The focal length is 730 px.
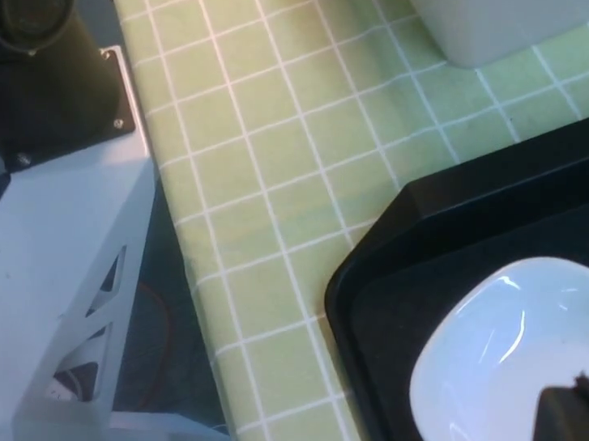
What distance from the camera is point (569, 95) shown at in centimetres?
44.8

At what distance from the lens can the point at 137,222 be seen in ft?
1.763

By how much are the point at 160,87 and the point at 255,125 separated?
3.35 inches

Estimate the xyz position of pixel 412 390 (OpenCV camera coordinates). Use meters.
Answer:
(0.057, 0.082, 0.350)

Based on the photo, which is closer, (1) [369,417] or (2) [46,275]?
(1) [369,417]

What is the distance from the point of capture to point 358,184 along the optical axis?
0.451 m

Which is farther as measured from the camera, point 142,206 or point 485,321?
point 142,206

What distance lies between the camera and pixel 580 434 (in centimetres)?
9.2

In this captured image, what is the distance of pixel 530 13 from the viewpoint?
440 millimetres

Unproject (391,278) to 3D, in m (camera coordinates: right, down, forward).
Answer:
(0.055, 0.033, 0.414)

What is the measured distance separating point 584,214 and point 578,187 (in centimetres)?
1.7

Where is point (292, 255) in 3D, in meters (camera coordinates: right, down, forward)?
(-0.001, 0.021, 0.437)

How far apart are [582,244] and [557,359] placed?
7.0 cm

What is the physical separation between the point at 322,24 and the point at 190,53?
97mm

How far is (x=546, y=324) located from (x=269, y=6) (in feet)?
1.026

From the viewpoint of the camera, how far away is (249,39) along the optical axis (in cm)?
53.5

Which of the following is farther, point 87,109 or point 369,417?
point 87,109

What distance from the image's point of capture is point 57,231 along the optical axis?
533mm

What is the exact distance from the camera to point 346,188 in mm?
452

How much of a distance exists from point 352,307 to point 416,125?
129 mm

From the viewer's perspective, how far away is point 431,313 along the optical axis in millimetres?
397
